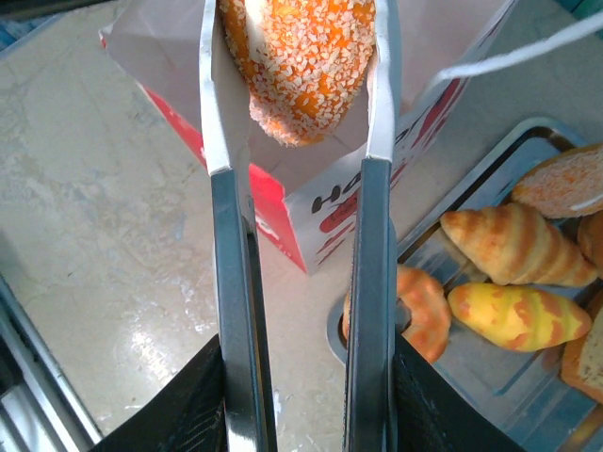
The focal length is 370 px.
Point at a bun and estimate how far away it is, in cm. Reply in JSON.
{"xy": [301, 66], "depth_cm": 11.1}
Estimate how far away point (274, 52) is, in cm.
11.0
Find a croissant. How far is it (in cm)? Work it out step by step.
Position in the image: (513, 246)
Edges: (491, 279), (543, 217)
Apparent size = √((543 − 491)² + (279 − 217)²) = 81 px
Real size ≈ 7.8 cm
Depth = focal length × real size / apparent size = 370 × 7.8 / 81 = 35.6 cm
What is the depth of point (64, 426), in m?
0.368
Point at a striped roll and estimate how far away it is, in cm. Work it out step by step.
Position in the image: (517, 315)
Edges: (511, 349), (523, 286)
Apparent size = √((523 − 511)² + (349 − 286)²) = 64 px
Real size ≈ 6.0 cm
Depth = focal length × real size / apparent size = 370 × 6.0 / 64 = 34.7 cm
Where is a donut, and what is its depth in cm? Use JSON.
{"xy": [424, 297], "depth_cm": 35.2}
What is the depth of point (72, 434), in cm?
36.6
